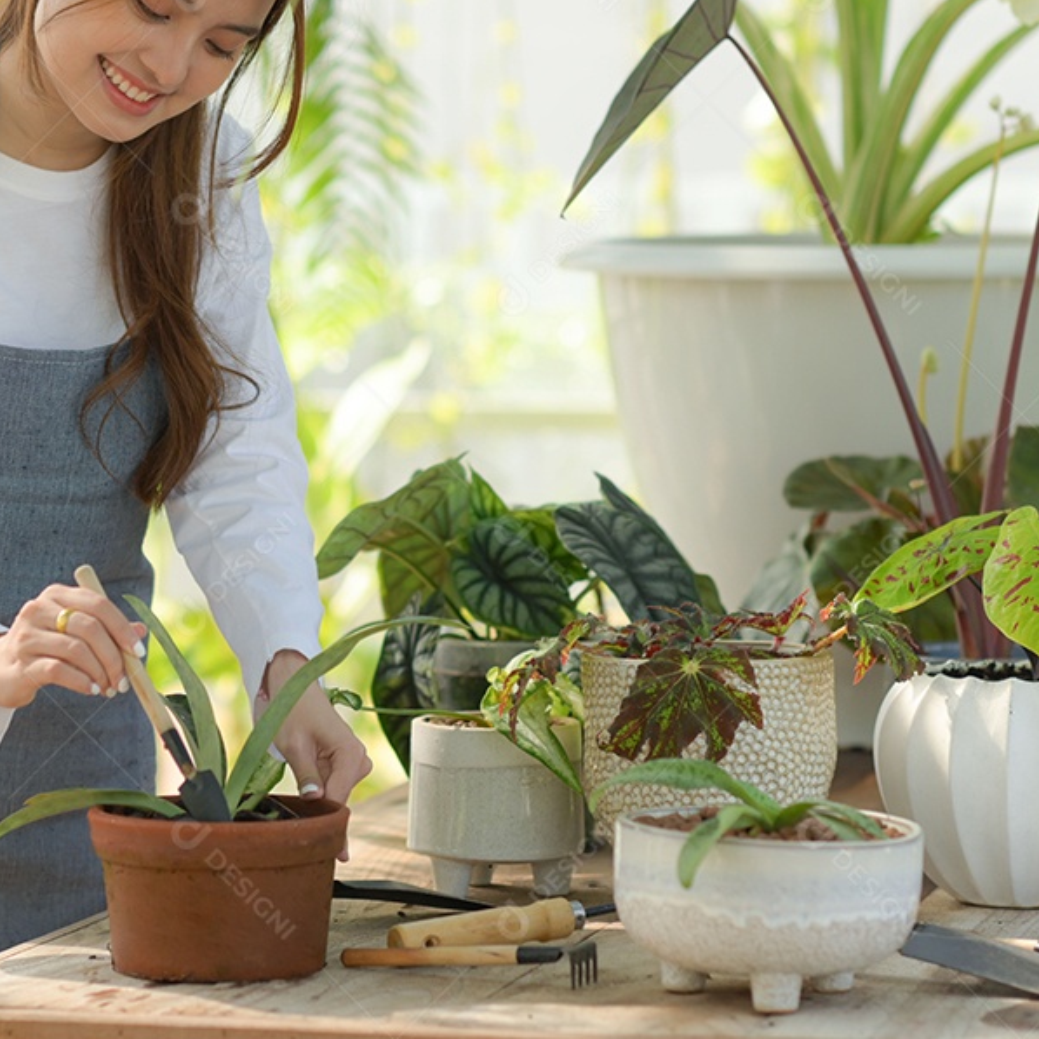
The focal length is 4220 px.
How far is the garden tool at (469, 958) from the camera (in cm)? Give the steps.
Opposite edges: (345, 967), (598, 959)
Real size across the view ≈ 14.7 cm
Size in the image = √((598 − 345)² + (967 − 959)²) = 253 px
Depth = focal length × real size / size in the image = 4220 × 14.7 / 253 = 245.2 cm
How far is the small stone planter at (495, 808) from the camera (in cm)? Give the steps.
Opposite edges: (407, 808), (584, 808)
Real size across the view ≈ 11.0 cm
Size in the image = 584 − 407 = 177 px
Depth = focal length × real size / size in the image = 4220 × 11.0 / 177 = 262.3 cm
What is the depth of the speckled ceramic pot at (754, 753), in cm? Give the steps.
Opposite edges: (584, 745), (838, 745)
Real size across the view ≈ 15.6 cm
Size in the image = 838 − 584 = 254 px
Depth = focal length × real size / size in the image = 4220 × 15.6 / 254 = 259.2 cm
